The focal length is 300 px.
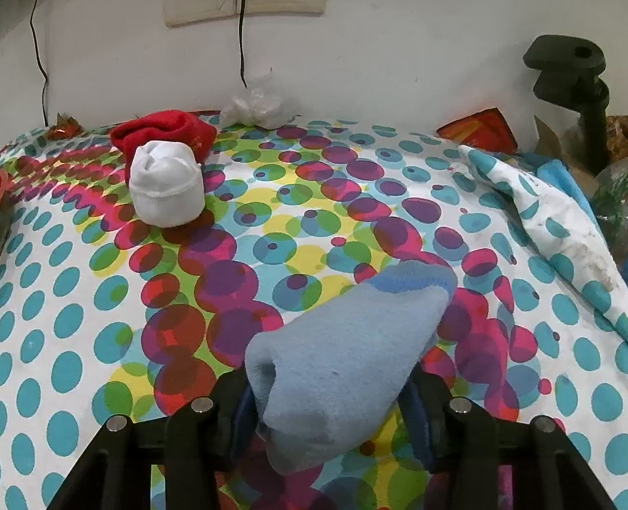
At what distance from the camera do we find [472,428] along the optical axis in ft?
0.197

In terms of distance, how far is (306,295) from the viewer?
0.487 ft

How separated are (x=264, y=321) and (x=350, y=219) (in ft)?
0.285

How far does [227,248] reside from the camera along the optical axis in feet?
0.553

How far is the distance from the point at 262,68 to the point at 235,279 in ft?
0.769

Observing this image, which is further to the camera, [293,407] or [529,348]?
[529,348]

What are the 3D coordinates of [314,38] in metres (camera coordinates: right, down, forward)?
(-0.002, -0.210, 0.236)

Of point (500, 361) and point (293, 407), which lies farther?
point (500, 361)

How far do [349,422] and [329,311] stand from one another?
0.110 feet

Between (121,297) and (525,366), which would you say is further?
(121,297)

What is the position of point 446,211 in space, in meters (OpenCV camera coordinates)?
(0.094, -0.032, 0.198)

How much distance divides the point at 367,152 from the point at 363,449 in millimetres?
224

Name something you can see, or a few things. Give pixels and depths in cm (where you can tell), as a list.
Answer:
- rolled light-blue sock [346, 364]: 7.5 cm
- white sock roll [166, 191]: 14.3 cm
- polka-dot cloth [63, 330]
- red sock roll [166, 130]: 17.0 cm
- crumpled clear wrapper [259, 105]

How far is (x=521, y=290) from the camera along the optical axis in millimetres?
152

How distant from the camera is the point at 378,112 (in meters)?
0.284

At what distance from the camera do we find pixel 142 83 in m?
0.280

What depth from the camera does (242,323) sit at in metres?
0.137

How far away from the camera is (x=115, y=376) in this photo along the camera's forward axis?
0.113 m
